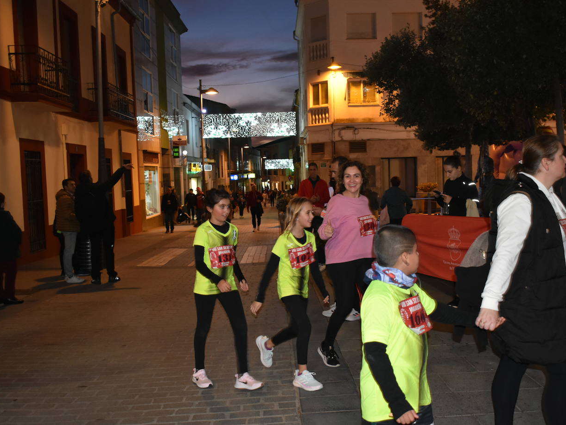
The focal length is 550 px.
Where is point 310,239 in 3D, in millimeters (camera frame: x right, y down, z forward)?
(249, 238, 4883)

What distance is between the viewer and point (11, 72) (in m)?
12.6

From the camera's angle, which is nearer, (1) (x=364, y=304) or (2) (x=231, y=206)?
(1) (x=364, y=304)

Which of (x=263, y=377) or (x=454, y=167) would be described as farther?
(x=454, y=167)

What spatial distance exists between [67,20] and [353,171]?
14067mm

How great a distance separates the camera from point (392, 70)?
19.9 meters

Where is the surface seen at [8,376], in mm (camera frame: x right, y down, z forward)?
(-2574, 1537, 5180)

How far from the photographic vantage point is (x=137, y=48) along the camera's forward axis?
78.1 ft

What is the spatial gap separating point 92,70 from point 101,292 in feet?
35.8

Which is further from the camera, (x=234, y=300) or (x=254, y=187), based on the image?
(x=254, y=187)

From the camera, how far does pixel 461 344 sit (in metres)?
5.68

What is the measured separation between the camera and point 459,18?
43.2 feet

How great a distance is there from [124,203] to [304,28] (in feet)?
52.3

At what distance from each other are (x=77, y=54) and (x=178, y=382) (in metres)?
14.1

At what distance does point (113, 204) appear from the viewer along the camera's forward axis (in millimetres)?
18880

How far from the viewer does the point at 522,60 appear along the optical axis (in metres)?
10.3

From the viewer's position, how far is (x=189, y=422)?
4.02 metres

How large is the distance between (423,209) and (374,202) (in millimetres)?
19167

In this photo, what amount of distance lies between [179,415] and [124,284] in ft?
20.8

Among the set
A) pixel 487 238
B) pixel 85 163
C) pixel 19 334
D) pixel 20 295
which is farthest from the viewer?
pixel 85 163

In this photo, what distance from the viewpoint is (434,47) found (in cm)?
1730

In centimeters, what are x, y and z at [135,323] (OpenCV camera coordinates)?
(-191, 143, 712)

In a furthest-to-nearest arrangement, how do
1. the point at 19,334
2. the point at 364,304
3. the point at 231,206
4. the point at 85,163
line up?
the point at 85,163 → the point at 19,334 → the point at 231,206 → the point at 364,304
